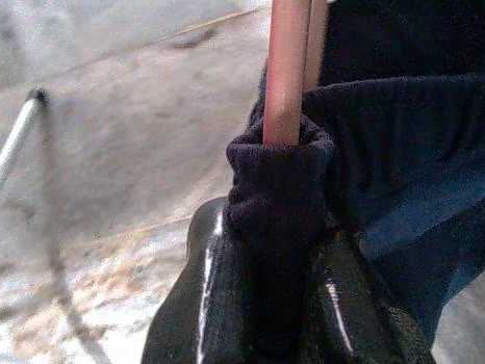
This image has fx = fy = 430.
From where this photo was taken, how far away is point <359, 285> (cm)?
6.2 cm
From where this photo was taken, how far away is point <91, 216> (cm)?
73.8 cm
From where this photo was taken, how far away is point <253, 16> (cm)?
74.8 cm
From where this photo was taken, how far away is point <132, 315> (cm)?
69.7 cm
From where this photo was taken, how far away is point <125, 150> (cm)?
74.8 cm
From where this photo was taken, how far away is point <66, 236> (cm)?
74.1 cm
